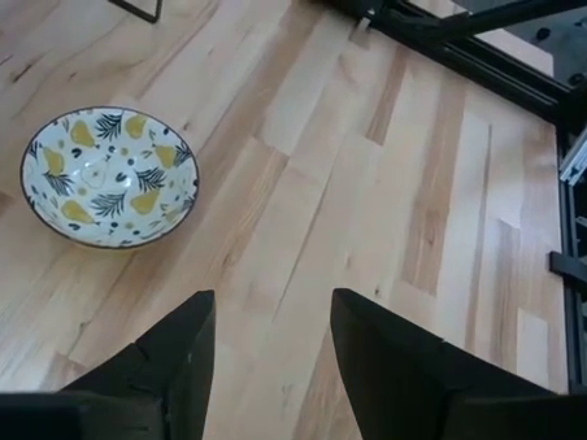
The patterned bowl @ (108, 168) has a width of 0.12m.
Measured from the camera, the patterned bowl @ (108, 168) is 0.34m away.
